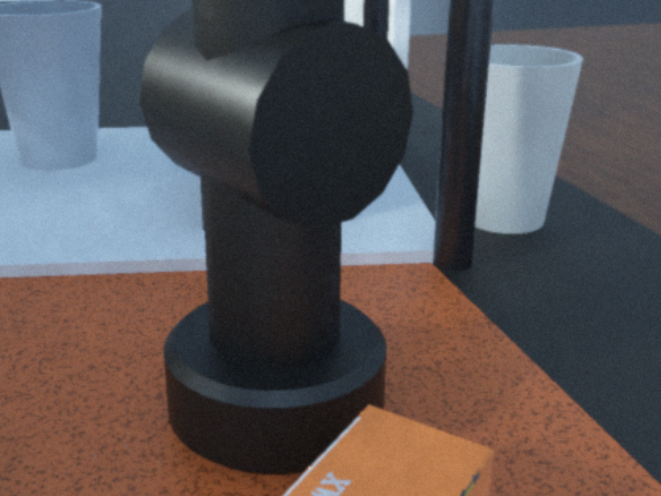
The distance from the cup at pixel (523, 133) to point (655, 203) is 2146 mm.
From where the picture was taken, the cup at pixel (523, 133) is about 464 mm away.
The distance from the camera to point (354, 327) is 316 mm.
